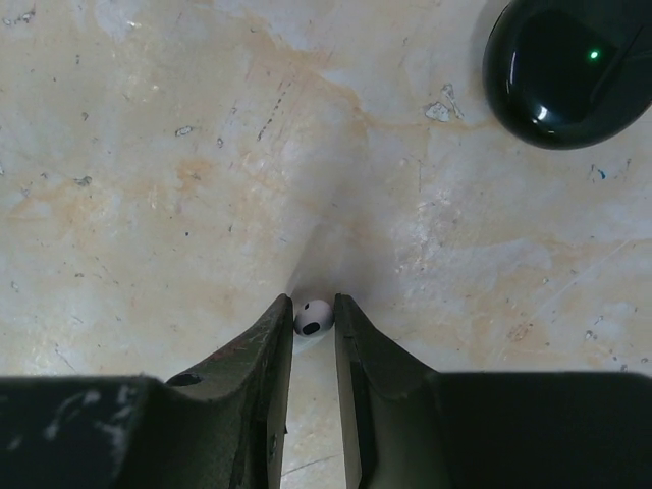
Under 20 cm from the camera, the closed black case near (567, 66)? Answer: yes
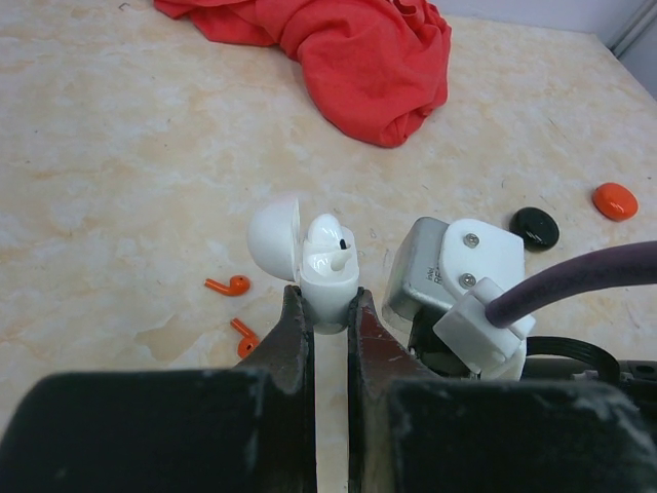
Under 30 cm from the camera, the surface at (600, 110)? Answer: no
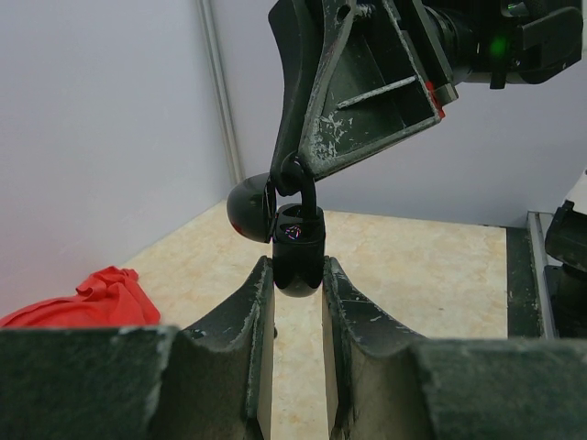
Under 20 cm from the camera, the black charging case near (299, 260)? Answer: yes
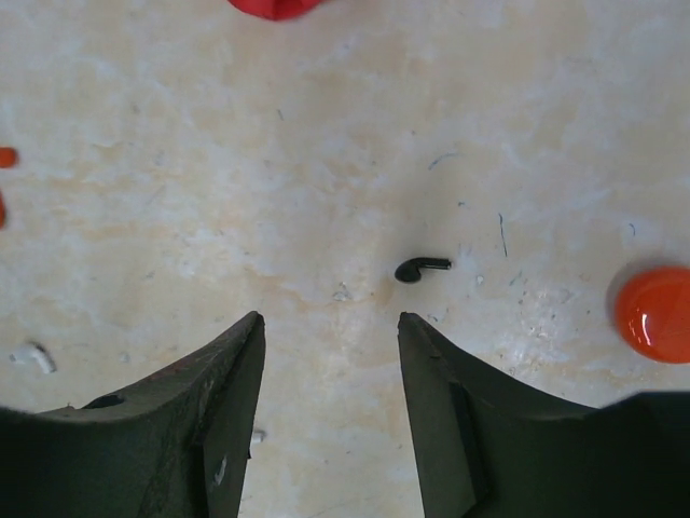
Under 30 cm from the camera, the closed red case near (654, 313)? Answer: yes
